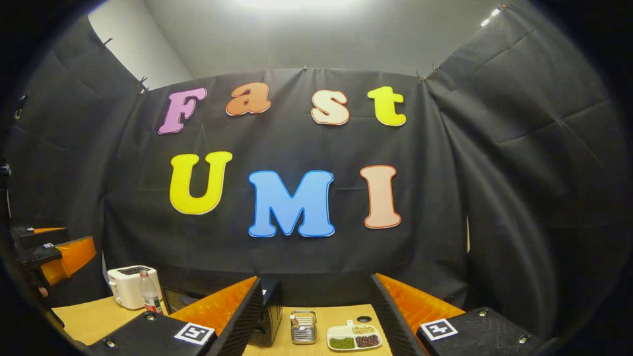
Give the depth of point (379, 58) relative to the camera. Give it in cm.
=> ~214.0 centimeters.
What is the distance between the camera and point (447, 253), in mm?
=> ~745 millimeters.
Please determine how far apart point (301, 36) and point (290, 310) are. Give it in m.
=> ~2.736 meters.
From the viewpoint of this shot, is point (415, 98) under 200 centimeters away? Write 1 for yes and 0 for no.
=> 1
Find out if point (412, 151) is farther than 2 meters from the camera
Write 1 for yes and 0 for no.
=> 0
